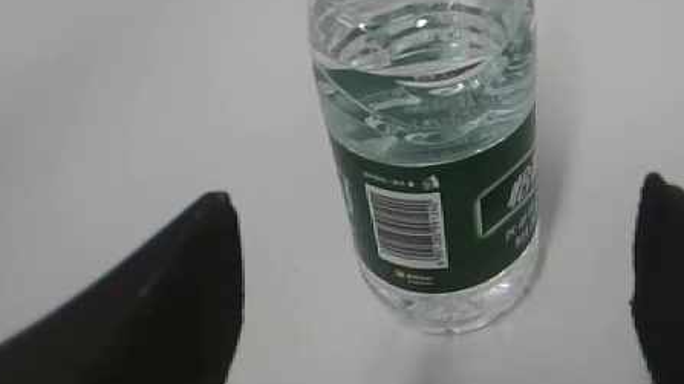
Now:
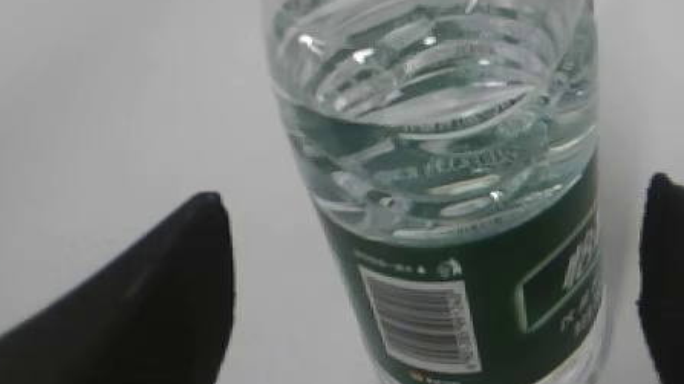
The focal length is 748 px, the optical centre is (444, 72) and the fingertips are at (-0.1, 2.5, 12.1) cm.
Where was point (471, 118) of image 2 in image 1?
[447, 74]
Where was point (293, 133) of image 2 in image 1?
[320, 81]
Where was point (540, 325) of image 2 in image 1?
[491, 233]
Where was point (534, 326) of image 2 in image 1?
[487, 233]
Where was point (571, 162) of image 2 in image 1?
[515, 112]
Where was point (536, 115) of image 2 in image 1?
[490, 79]
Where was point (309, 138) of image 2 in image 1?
[334, 83]
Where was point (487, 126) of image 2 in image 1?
[458, 80]
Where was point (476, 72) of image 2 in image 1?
[447, 52]
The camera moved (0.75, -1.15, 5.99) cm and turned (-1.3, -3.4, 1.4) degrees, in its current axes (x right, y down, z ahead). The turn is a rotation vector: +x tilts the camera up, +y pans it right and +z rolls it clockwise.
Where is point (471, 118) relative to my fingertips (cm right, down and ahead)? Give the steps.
Match in image 1: (447, 74)
Lens distortion: small
Corrected for the turn = (447, 74) rotated by (1.3, 3.4, -1.4) degrees = (491, 56)
Parallax in y = 56 − 118 = -62 px
Pixels from centre = 56 − 72 = -16 px
Depth = (focal length × move down − pixels from centre × move ahead) ÷ parallax = (748 × (-1.15) − (-16) × 5.99) ÷ (-62) = (-860.2 − (-95.84)) ÷ (-62) = -764.36 ÷ (-62) = 12.3 cm
Right of the camera = (x − centre x) × depth ÷ focal length = (471 − 444) × 12.3 ÷ 748 = 0.4 cm
Down from the camera = (y − centre y) × depth ÷ focal length = (118 − 72) × 12.3 ÷ 748 = 0.8 cm
From the fingertips = (right, down, depth) − fingertips = (0.4, 0.8, 12.3) − (-0.1, 2.5, 12.1) = (0.5, -1.7, 0.2) cm
Would closing now pinch that exact spot? maybe
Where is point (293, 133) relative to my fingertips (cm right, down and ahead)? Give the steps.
Match in image 1: (320, 81)
Lens distortion: small
Corrected for the turn = (320, 81) rotated by (1.3, 3.4, -1.4) degrees = (365, 66)
Parallax in x = 365 − 293 = 72 px
Pixels from centre = 365 − 444 = -79 px
Depth = (focal length × move right − pixels from centre × move ahead) ÷ parallax = (748 × 0.75 − (-79) × 5.99) ÷ 72 = (561 − (-473.21)) ÷ 72 = 1034.21 ÷ 72 = 14.4 cm
Right of the camera = (x − centre x) × depth ÷ focal length = (293 − 444) × 14.4 ÷ 748 = -2.9 cm
Down from the camera = (y − centre y) × depth ÷ focal length = (133 − 72) × 14.4 ÷ 748 = 1.2 cm
From the fingertips = (right, down, depth) − fingertips = (-2.9, 1.2, 14.4) − (-0.1, 2.5, 12.1) = (-2.8, -1.3, 2.3) cm
Would closing now pinch that exact spot? no
